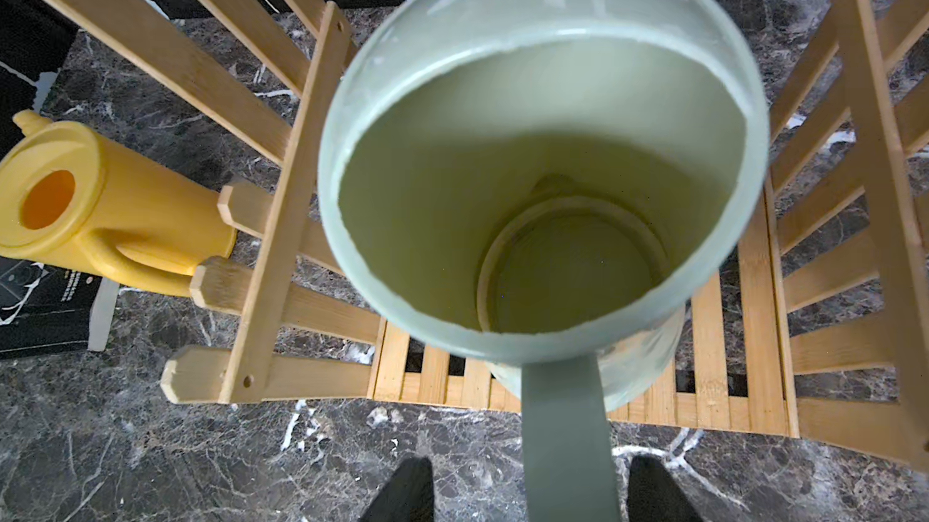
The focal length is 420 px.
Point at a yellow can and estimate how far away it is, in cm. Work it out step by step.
Location: (81, 205)
Endpoints: (94, 272), (125, 148)
Apparent size = √((125 − 94)² + (272 − 148)²) = 128 px
Real size ≈ 8.7 cm
Distance = focal length × real size / apparent size = 420 × 8.7 / 128 = 28.5 cm
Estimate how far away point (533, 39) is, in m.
0.09
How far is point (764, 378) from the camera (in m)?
0.26
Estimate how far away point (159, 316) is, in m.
0.38
